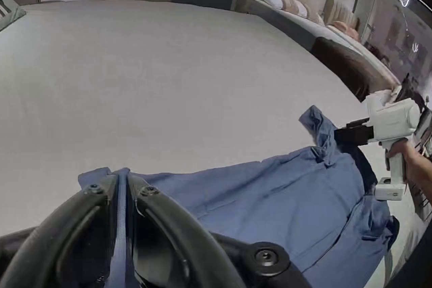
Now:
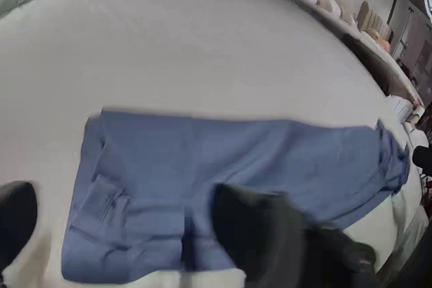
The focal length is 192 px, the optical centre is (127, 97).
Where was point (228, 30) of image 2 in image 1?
[203, 123]
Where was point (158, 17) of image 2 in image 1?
[106, 118]
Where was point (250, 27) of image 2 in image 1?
[231, 100]
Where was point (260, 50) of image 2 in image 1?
[247, 153]
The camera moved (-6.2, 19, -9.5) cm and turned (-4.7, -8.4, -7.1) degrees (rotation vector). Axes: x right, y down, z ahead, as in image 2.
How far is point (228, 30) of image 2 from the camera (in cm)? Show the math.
Same point in image 1: (203, 123)
Lens distortion: too large to triangulate
Estimated depth ~ 38.4 cm
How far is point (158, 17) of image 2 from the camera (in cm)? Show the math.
Same point in image 1: (106, 118)
Lens distortion: too large to triangulate
Estimated depth ~ 41.1 cm
